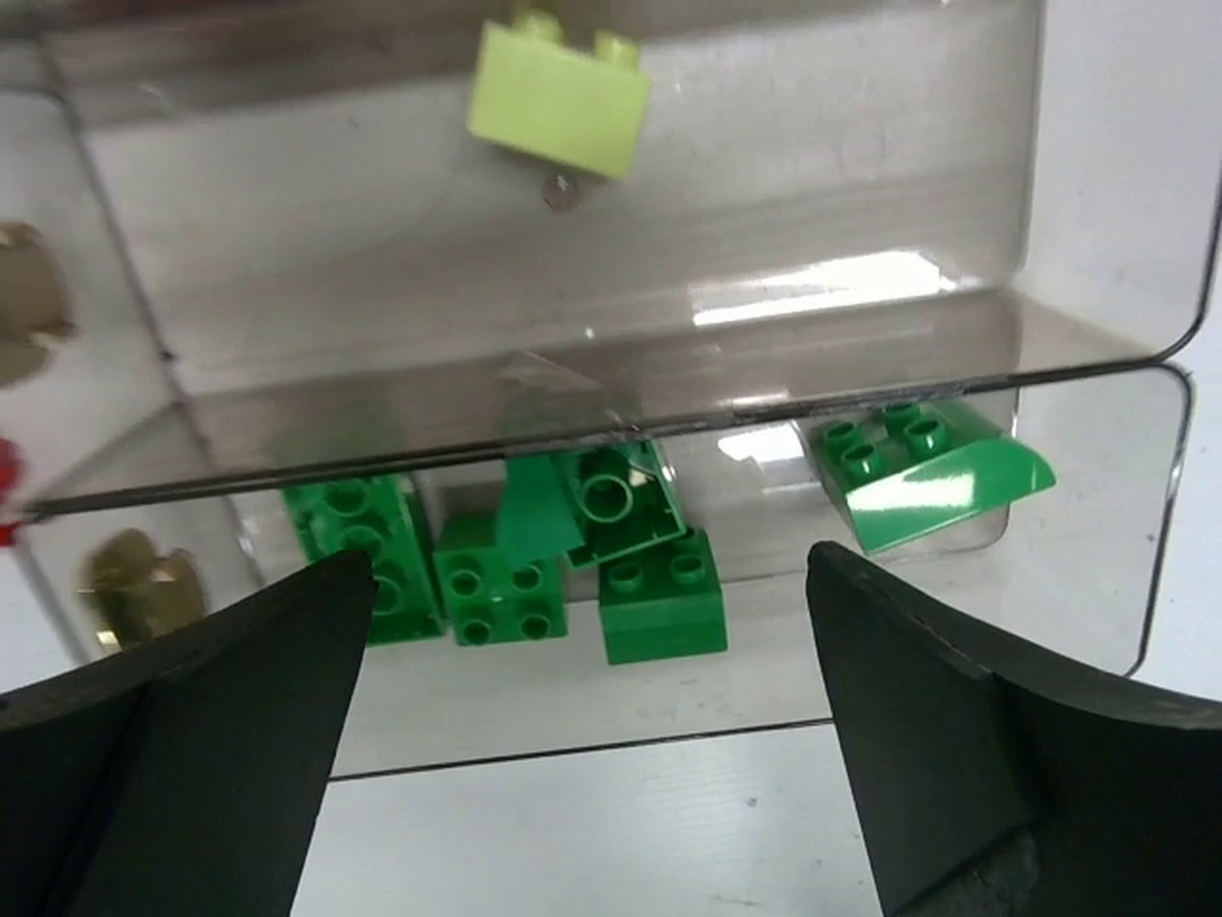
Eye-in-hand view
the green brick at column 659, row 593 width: 3.1 centimeters
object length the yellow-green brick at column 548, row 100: 3.2 centimeters
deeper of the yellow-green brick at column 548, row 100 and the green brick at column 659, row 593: the green brick
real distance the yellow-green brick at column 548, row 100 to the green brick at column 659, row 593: 11.4 centimeters
